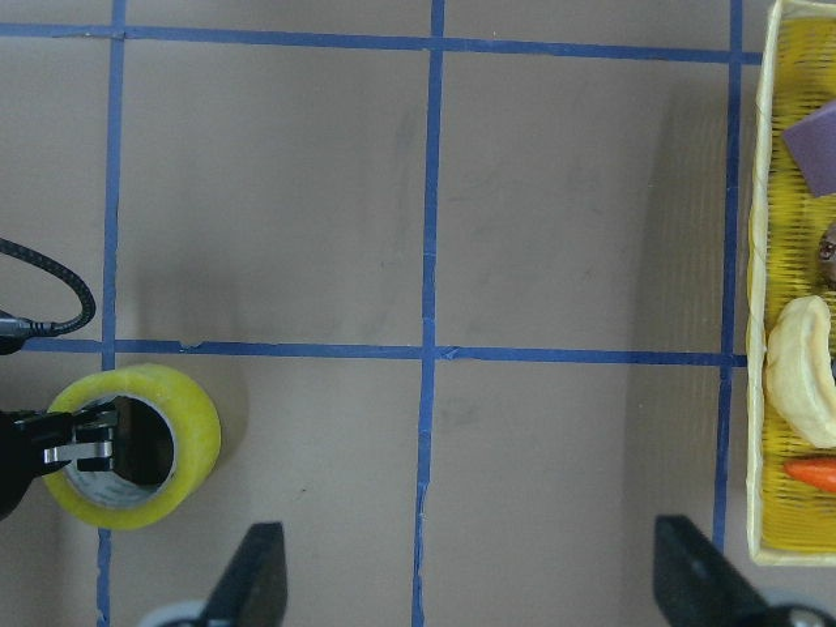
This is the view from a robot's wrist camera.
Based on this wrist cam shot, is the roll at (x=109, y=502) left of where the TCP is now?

yes

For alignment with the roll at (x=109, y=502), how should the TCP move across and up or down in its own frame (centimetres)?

left: 23, down: 10

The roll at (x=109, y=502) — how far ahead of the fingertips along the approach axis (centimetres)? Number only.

25

